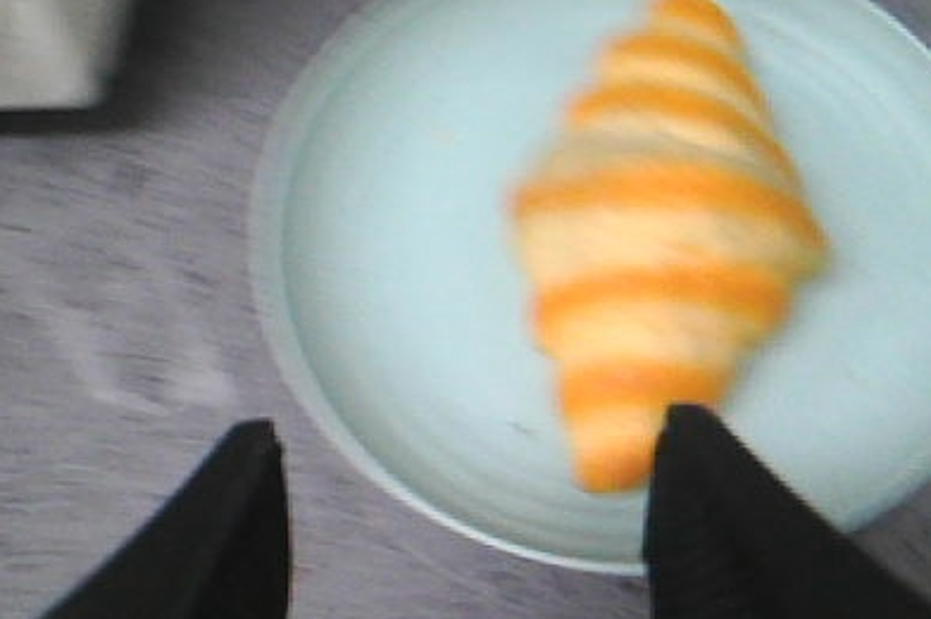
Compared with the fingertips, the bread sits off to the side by 49 mm to the right.
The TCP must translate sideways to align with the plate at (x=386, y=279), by 24 mm to the left.
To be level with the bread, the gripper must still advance 168 mm.
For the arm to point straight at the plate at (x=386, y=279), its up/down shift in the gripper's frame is 73 mm down.
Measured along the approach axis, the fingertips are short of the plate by 205 mm.
